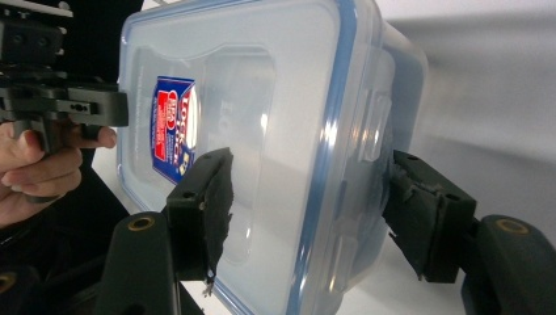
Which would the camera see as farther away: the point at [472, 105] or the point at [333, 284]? The point at [472, 105]
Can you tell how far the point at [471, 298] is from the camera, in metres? ~0.07 metres
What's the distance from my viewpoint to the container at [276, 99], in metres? ~0.08 metres
